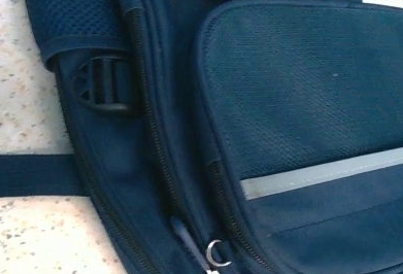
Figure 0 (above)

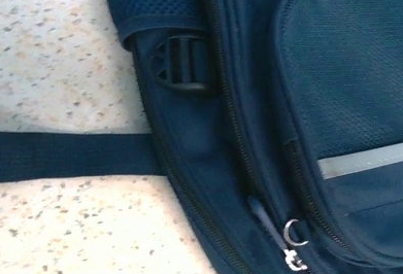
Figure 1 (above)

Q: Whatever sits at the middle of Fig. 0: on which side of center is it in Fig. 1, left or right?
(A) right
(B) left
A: (A)
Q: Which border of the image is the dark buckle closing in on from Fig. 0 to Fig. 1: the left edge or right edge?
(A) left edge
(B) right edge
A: (B)
